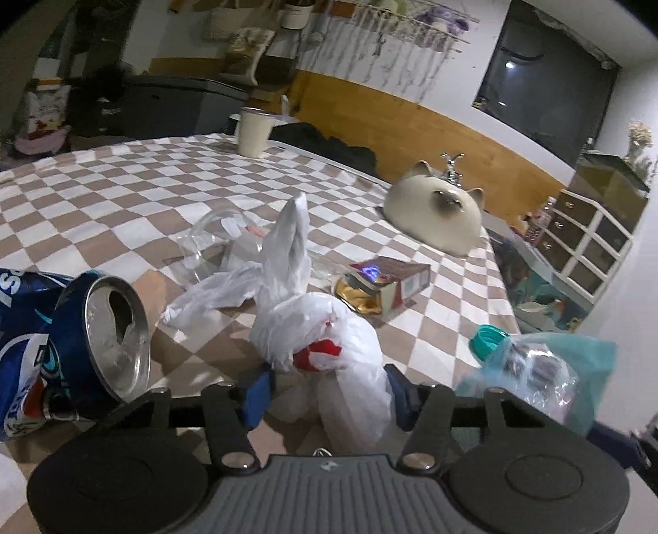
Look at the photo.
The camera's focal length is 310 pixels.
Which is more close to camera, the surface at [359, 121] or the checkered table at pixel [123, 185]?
the checkered table at pixel [123, 185]
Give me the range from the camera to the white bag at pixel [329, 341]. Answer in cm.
approx. 12.6 cm
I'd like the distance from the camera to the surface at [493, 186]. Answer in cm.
approx. 124.4 cm
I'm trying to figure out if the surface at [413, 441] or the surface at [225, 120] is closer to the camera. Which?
the surface at [413, 441]
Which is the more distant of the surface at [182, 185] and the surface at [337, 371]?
the surface at [182, 185]
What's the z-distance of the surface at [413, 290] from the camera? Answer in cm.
approx. 26.7 cm
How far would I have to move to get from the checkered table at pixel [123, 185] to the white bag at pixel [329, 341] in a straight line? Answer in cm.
approx. 36.1 cm
